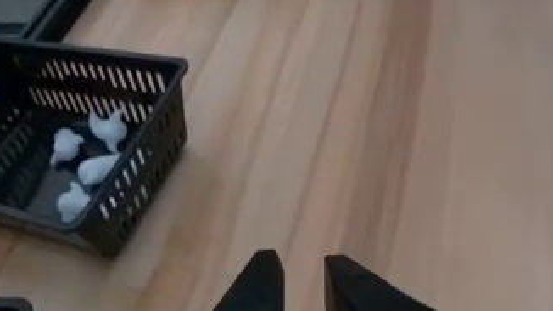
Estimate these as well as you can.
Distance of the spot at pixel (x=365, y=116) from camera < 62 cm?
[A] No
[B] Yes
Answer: B
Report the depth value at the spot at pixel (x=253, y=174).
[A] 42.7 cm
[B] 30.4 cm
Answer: B
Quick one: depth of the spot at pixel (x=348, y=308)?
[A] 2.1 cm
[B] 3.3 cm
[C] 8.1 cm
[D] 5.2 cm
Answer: C
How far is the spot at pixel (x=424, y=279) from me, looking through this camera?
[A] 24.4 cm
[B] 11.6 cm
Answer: A
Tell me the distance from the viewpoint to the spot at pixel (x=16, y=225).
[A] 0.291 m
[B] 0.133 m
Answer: A
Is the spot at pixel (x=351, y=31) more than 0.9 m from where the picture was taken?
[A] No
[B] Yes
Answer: A
